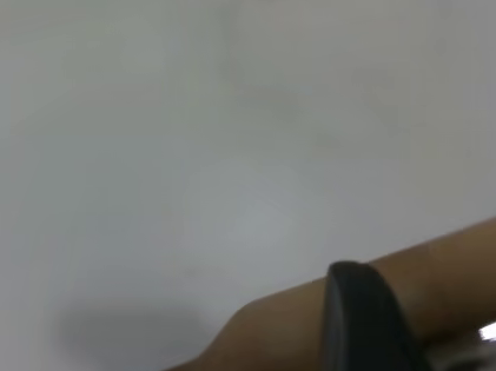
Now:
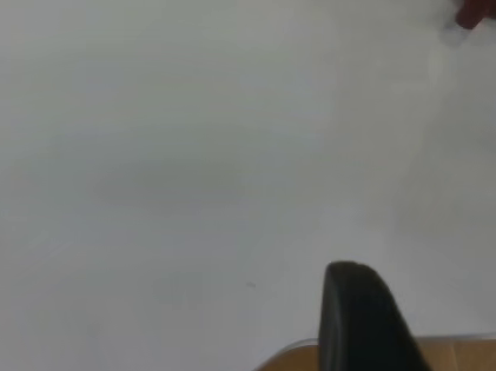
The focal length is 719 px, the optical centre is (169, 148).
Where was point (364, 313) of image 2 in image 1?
on the gripper
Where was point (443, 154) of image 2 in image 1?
[324, 98]
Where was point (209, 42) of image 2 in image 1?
[89, 52]
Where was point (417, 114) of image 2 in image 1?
[294, 66]
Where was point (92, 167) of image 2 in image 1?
[24, 210]
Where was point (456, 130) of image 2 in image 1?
[330, 71]
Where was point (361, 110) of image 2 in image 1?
[244, 77]
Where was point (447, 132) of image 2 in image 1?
[323, 76]
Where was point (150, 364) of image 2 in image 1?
[129, 364]
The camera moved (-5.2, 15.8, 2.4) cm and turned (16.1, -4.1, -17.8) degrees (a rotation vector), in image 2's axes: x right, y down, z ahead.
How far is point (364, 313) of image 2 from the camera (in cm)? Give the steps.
In image 1: it moves with the camera, so can't triangulate
Depth by eye ~ 10.3 cm
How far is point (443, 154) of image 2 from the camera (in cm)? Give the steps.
In image 1: (324, 98)
Lens distortion: small
Without the rotation = (324, 98) rotated by (-16.1, 4.1, 17.8) degrees = (360, 362)
Parallax in y = 362 - 154 = 208 px
Pixels from centre = 362 - 148 = 214 px
Depth = (focal length * move down - pixels from centre * move ahead) / parallax = (719 * 15.8 - 214 * 2.4) / 208 = (11360.2 - 513.6) / 208 = 10846.6 / 208 = 52.1 cm
